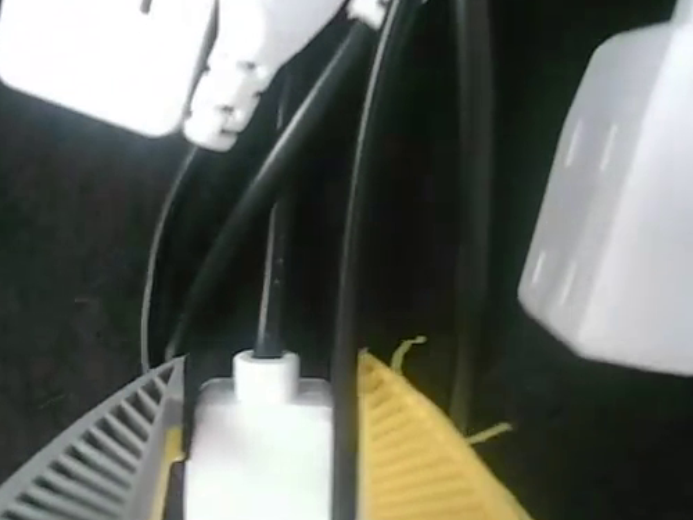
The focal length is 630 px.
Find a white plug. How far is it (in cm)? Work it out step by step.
Position in the image: (103, 40)
Edge pixels: (0, 18), (205, 55)
Size in the image = √((205 − 0)² + (55 − 18)²) = 208 px
Actual size ≈ 2.9 cm
Distance = focal length × actual size / size in the image = 630 × 2.9 / 208 = 8.8 cm
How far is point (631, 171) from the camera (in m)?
0.087
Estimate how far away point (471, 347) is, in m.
0.115
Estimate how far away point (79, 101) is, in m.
0.091
